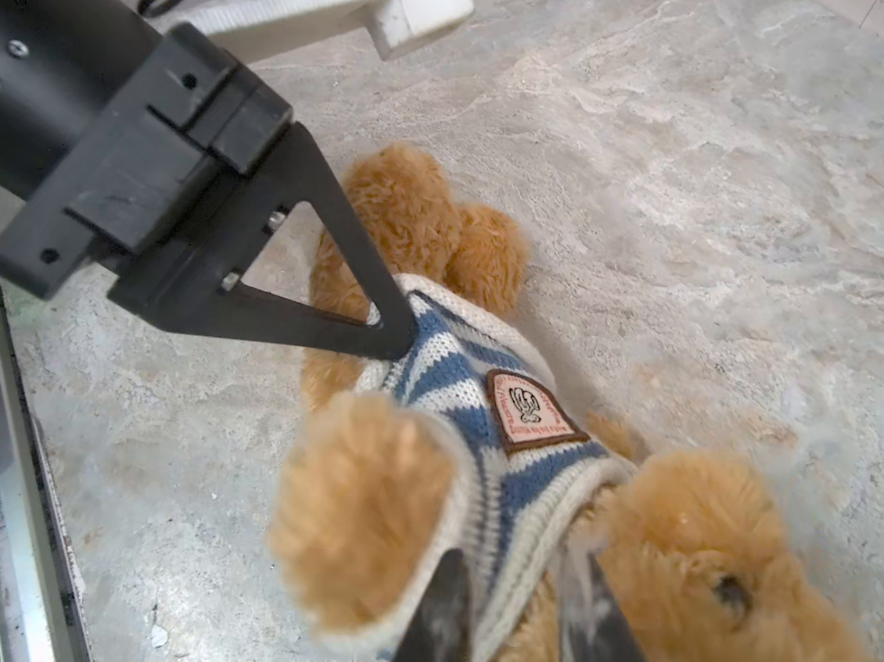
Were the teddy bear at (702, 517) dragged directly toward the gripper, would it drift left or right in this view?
Left
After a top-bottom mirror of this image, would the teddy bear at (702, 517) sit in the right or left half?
Right
